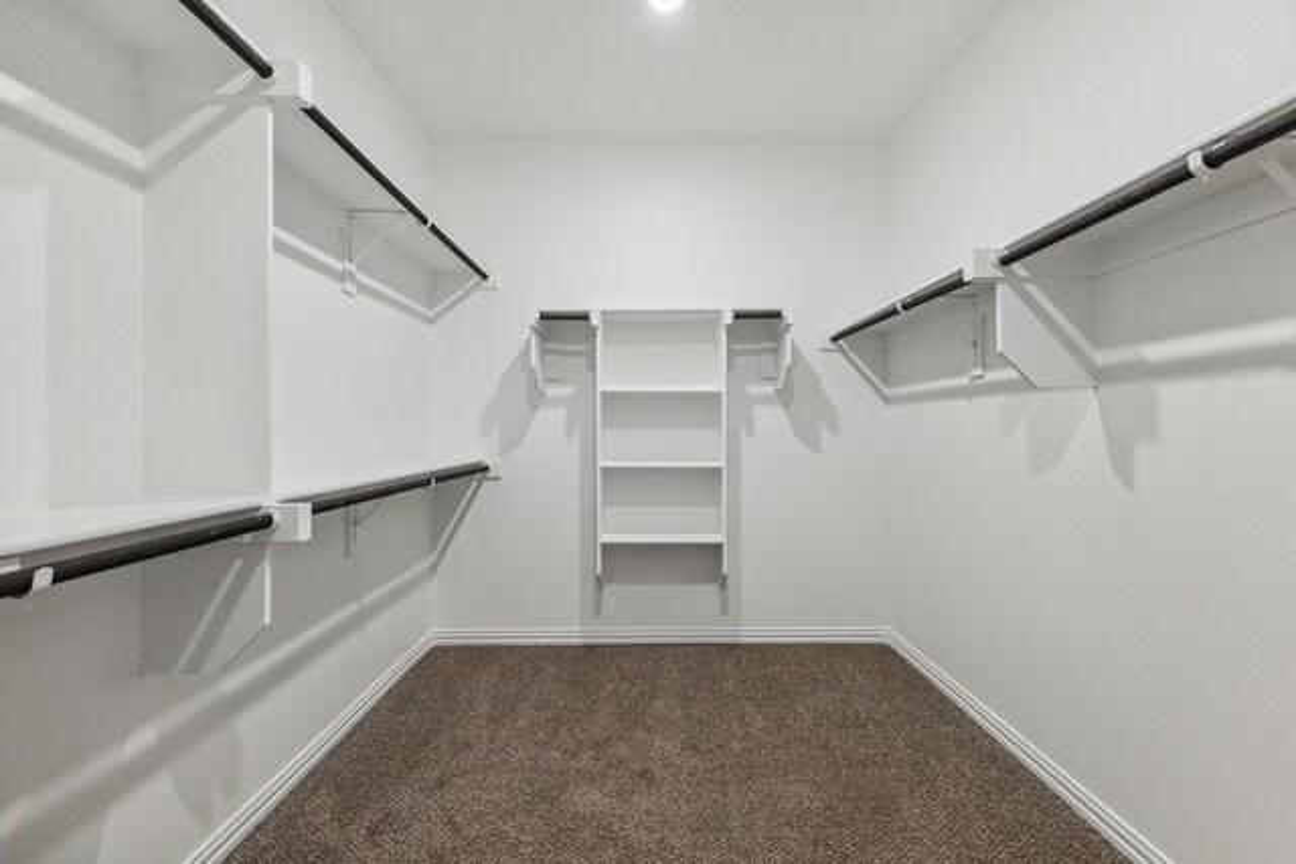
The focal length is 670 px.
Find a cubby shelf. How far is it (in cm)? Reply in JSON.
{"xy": [661, 429], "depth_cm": 357.1}
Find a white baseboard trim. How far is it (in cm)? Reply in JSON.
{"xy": [661, 636], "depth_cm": 357.1}
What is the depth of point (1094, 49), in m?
2.151
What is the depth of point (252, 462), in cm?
179.8
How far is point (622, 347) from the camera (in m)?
3.555
